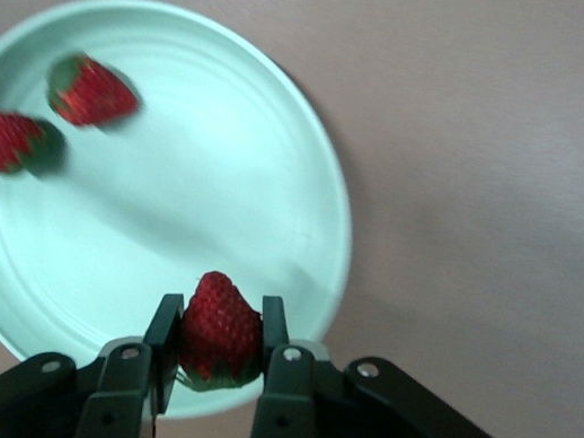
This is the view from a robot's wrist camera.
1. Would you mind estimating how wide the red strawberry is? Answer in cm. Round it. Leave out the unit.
3
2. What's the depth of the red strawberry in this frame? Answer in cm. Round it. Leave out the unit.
14
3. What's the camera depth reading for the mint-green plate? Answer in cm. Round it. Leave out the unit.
20
